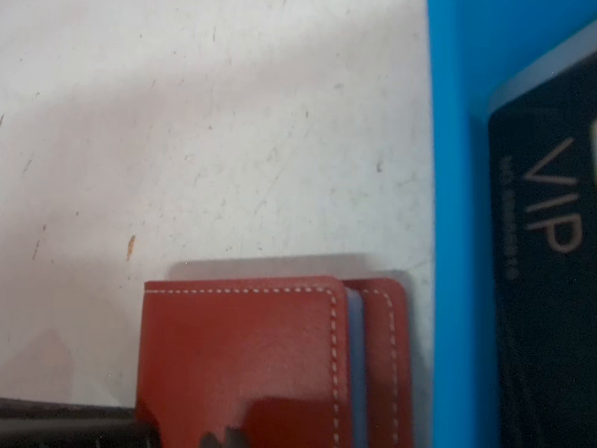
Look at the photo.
Input: What distance is the point at (131, 120) from the camera at (metres)?
Output: I'd say 0.170 m.
Input: how far apart the point at (572, 301) and the point at (71, 189)
In metres, please.
Output: Looks like 0.187 m.
Input: depth from camera for the point at (128, 260)
In metres, please.
Output: Roughly 0.149 m.
